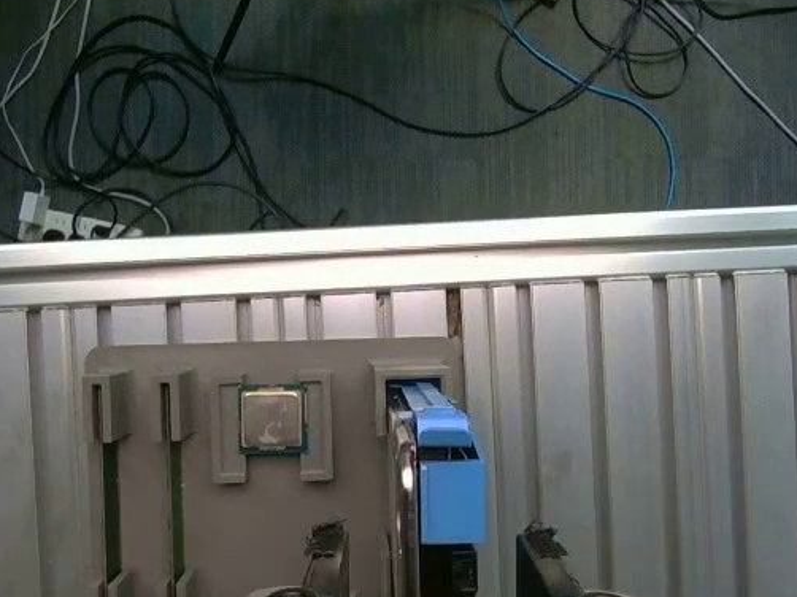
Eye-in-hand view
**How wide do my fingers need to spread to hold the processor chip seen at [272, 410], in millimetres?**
34

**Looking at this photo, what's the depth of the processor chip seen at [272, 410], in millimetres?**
335

